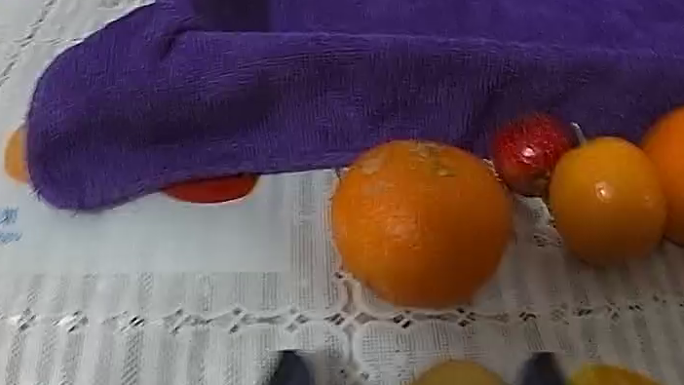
Suppose the small red fruit at (530, 151) is pushed on its right side, camera view. Does it slide toward the largest orange at (421, 222)? yes
A vertical line sweeps across the photo from left to right. Which does it reach last, the small red fruit at (530, 151) or the largest orange at (421, 222)? the small red fruit
